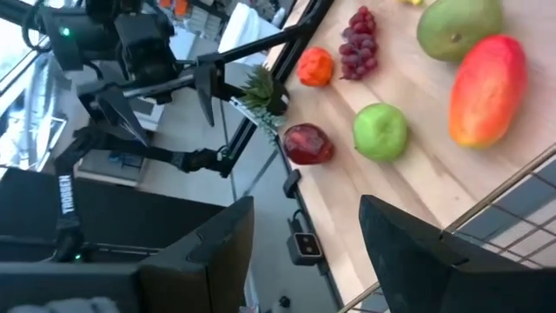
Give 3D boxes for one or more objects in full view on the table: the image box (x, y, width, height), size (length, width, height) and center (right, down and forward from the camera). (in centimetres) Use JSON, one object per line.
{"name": "red mango", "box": [449, 35, 78, 113], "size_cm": [10.8, 4.5, 6.1], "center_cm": [21.3, -5.8, 27.4]}
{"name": "green apple", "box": [353, 103, 55, 58], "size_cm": [7.1, 4.4, 6.8], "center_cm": [14.3, -2.8, 36.7]}

